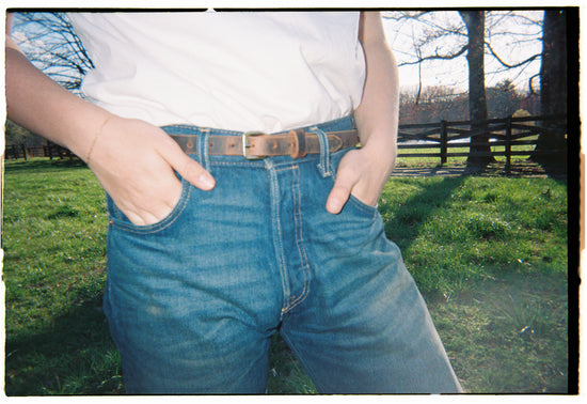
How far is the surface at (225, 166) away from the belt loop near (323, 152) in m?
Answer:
0.137
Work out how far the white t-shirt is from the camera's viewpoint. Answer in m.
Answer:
0.468
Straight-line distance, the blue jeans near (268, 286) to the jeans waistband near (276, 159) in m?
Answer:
0.167
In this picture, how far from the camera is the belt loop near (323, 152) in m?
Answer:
0.514
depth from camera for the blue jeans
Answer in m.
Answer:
0.468
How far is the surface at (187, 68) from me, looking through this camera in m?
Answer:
0.468
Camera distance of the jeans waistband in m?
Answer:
0.496
